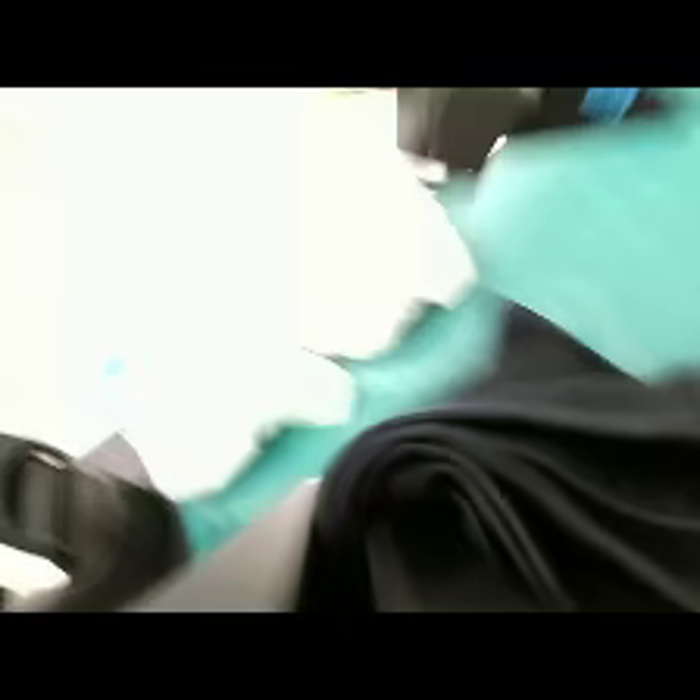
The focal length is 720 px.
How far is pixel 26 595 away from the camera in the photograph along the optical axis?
0.114 m
